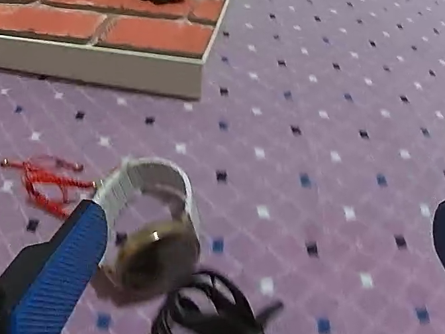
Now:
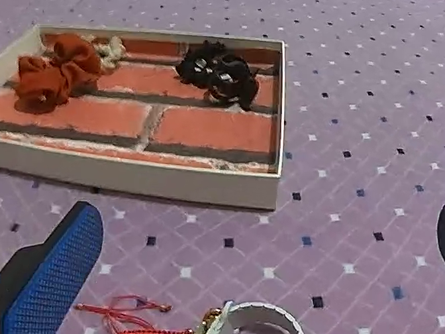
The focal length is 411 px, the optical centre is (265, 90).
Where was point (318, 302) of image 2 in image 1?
[221, 176]
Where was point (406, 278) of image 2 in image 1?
[317, 170]
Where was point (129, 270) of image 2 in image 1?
[55, 137]
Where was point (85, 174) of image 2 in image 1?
[34, 63]
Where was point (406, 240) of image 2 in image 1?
[325, 137]
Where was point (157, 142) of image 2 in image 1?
[106, 41]
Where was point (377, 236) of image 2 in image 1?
[295, 130]
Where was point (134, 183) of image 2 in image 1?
[74, 68]
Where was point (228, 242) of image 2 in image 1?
[149, 120]
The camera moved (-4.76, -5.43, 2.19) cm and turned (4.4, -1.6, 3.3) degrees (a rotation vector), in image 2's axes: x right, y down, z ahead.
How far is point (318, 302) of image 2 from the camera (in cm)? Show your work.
Same point in image 1: (221, 176)
Lens distortion: too large to triangulate
Depth by eye: about 22.3 cm
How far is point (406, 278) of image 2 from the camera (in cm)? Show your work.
Same point in image 1: (317, 170)
Lens distortion: too large to triangulate
Depth by eye: about 23.9 cm
